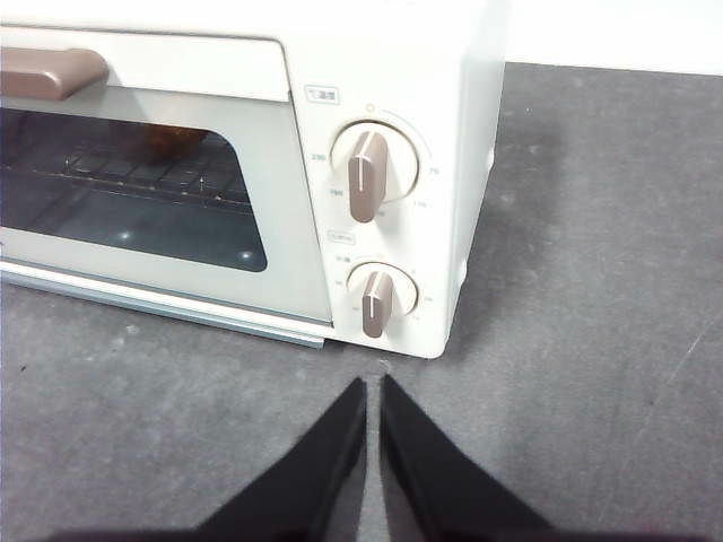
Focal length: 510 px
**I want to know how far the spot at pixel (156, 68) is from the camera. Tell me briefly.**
20.4 cm, roughly.

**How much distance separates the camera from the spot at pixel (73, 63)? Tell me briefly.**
19.9 cm, roughly.

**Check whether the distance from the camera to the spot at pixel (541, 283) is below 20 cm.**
No.

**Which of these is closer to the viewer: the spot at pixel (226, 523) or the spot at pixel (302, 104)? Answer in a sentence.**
It looks like the spot at pixel (226, 523) is nearer.

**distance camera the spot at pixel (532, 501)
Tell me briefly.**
Roughly 25.5 cm.

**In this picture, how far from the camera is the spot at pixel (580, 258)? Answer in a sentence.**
The depth is 37.6 cm.

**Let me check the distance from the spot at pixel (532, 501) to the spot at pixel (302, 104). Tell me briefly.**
About 21.7 cm apart.

